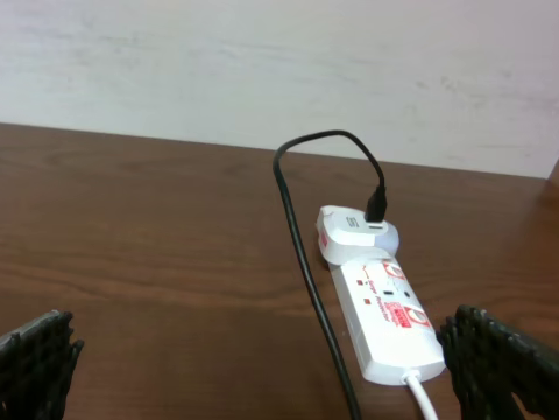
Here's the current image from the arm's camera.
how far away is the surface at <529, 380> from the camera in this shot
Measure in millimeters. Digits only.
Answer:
70
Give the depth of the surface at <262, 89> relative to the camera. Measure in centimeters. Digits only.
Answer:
56.5
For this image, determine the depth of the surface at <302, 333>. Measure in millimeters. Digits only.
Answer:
302
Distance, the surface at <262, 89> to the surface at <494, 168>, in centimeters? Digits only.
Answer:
41.7
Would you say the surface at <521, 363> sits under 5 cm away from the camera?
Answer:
No.
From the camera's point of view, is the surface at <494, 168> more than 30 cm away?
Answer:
Yes.
